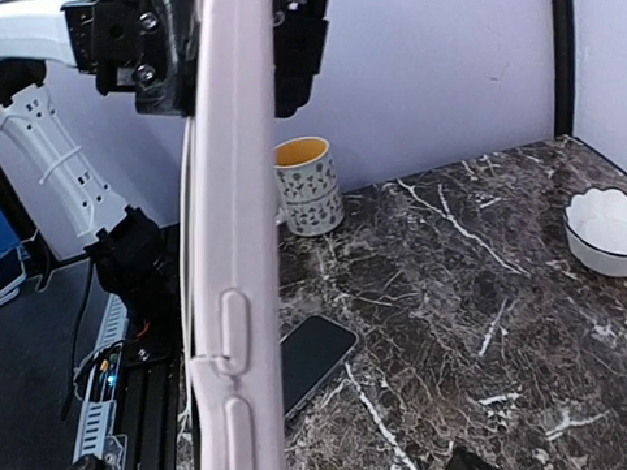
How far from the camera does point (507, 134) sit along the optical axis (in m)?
0.766

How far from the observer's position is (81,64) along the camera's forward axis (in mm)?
281

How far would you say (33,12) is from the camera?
0.277 metres

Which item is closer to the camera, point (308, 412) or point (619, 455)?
point (619, 455)

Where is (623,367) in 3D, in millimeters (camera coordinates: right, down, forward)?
(311, 125, 356)

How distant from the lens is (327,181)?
594 millimetres

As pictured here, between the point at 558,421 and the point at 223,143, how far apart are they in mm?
400

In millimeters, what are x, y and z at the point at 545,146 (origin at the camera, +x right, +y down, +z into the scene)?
(409, -158, 705)

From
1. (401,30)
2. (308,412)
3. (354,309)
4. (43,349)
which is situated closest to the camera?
(308,412)

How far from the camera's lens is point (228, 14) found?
0.074 metres

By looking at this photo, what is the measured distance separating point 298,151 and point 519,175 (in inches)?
13.67

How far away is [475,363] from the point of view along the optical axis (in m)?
0.410

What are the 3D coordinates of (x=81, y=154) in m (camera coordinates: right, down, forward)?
(-0.261, -0.094, 0.452)

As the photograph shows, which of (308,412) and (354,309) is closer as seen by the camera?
(308,412)

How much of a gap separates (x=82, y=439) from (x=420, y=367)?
1.244ft

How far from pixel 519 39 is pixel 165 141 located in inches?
24.49

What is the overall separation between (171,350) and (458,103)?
1.956 feet

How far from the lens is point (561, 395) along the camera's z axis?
35.6 centimetres

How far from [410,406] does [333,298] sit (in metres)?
0.176

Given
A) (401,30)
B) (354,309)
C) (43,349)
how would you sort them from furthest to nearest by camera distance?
(401,30) > (43,349) > (354,309)

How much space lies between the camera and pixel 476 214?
0.597 m

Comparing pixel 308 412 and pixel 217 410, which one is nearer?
pixel 217 410

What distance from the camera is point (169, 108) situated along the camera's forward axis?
0.486 ft
